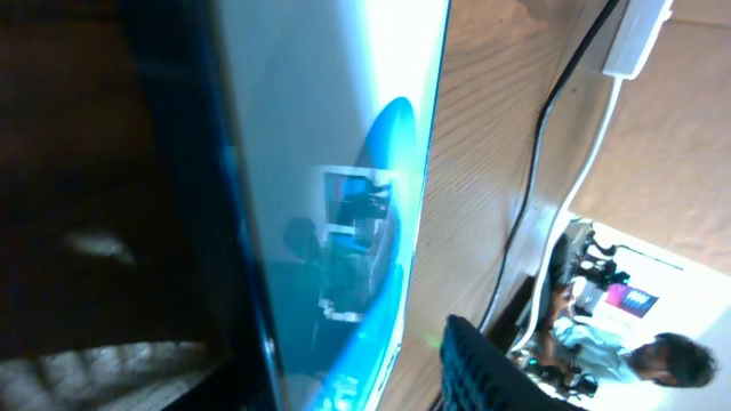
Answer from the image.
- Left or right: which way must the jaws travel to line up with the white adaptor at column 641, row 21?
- My answer: right.
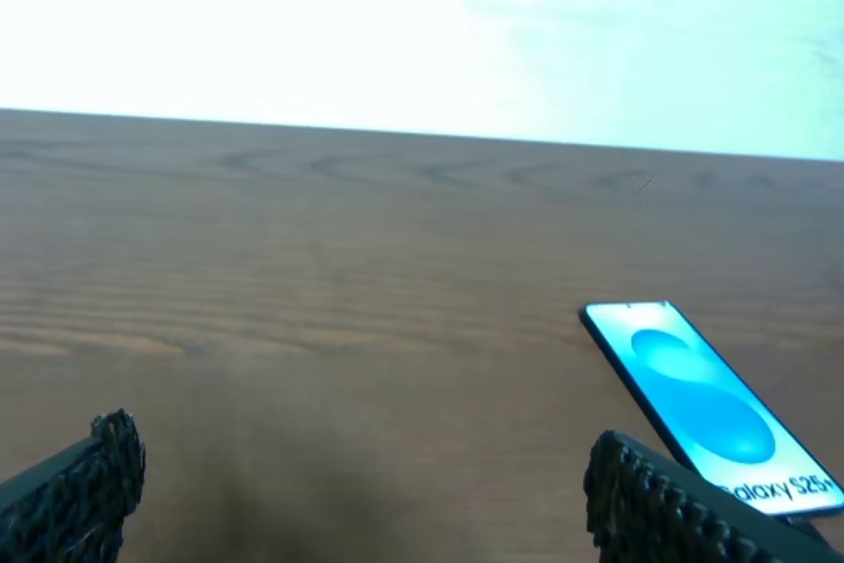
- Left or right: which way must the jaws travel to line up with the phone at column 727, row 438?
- My answer: right.
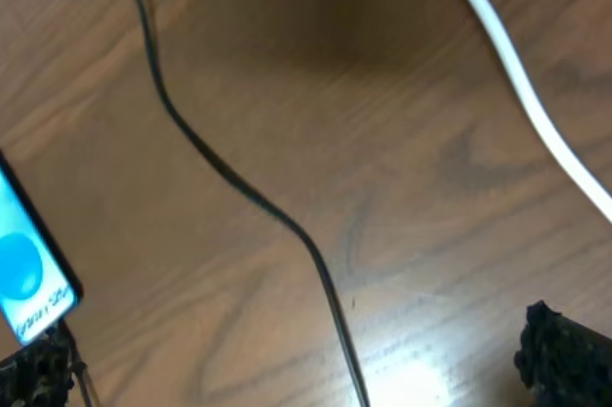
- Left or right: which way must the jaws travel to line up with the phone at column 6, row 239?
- My answer: left.
